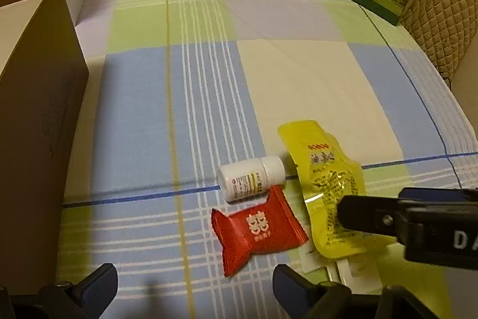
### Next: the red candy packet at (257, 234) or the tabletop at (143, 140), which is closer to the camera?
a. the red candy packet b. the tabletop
a

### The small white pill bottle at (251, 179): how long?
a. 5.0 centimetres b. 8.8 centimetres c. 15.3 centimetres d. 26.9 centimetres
a

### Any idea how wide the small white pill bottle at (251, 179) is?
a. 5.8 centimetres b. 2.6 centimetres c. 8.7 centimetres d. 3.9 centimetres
b

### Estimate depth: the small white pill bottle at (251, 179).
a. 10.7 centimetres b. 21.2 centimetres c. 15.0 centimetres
b

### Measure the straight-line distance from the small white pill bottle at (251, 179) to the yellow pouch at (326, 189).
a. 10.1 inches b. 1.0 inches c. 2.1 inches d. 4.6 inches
c

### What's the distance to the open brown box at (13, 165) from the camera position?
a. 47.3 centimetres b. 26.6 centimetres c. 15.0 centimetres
c

